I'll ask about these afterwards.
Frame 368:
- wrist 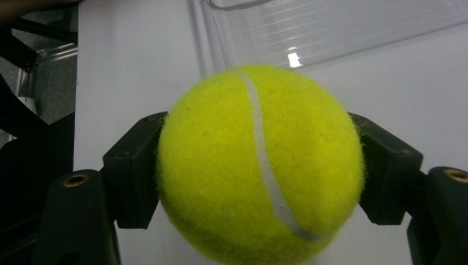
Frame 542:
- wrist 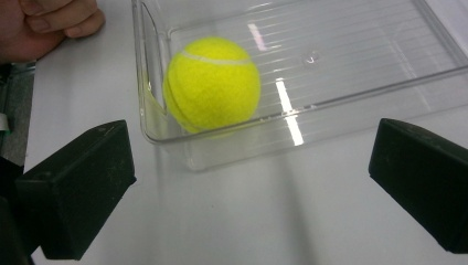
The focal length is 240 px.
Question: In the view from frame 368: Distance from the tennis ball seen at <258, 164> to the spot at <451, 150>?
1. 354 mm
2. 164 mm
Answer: 2

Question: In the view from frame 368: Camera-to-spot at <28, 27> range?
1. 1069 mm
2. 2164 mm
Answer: 1

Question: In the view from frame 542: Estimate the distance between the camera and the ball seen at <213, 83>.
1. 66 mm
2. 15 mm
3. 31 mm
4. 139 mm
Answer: 4

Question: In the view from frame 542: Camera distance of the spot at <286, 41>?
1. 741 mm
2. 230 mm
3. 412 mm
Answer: 2

